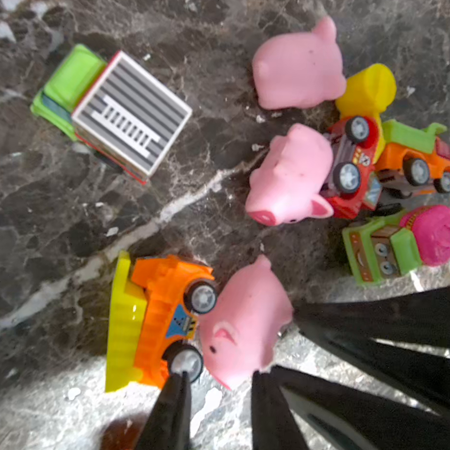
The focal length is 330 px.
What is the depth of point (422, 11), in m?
0.200
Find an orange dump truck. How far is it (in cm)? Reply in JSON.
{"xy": [151, 317], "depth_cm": 11.5}
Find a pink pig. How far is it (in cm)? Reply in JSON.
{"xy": [243, 324], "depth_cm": 13.0}
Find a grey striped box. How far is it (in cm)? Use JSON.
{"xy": [117, 110], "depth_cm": 10.2}
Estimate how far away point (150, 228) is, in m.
0.142
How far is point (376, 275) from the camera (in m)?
0.163
